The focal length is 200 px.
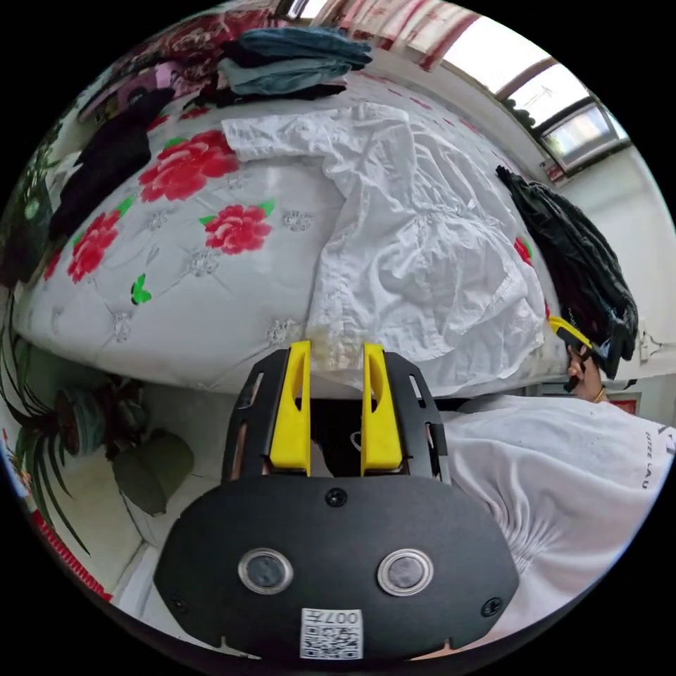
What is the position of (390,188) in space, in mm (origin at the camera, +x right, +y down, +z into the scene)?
(77, -236, 242)

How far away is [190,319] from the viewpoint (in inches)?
5.85

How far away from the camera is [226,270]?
16.3 centimetres

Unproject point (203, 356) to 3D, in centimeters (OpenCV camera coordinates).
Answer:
(-12.3, 1.2, 15.3)

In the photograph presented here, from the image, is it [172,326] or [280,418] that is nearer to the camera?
[280,418]

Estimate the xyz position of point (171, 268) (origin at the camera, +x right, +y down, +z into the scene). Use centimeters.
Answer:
(-16.9, -7.5, 14.6)

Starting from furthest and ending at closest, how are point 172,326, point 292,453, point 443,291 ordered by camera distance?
point 443,291 → point 172,326 → point 292,453

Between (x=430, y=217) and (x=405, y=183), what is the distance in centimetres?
7.4

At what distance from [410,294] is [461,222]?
217 millimetres

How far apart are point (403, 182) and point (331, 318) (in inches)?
11.01

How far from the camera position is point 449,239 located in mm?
256

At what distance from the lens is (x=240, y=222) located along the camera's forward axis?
175 mm

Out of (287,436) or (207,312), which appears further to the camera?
(207,312)

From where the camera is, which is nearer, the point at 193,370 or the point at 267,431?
the point at 267,431

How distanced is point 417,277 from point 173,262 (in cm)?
27.6

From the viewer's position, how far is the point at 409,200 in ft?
0.813

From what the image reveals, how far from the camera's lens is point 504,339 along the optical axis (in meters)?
0.261

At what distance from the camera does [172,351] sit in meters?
0.144

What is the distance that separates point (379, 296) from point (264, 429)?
0.170 metres

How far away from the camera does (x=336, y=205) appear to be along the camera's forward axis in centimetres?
21.1

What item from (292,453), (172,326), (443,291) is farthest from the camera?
(443,291)

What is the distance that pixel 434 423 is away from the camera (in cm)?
7.4

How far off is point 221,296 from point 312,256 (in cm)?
9.7
